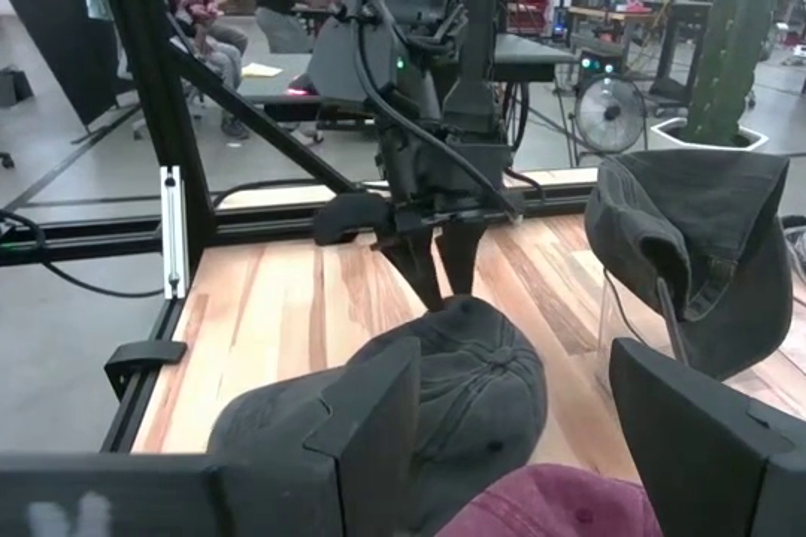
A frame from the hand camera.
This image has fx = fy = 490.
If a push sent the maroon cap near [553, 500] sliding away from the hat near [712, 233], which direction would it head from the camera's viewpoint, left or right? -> left
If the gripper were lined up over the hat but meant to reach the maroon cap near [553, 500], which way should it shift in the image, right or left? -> left
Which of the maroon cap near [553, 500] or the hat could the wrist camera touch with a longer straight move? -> the hat
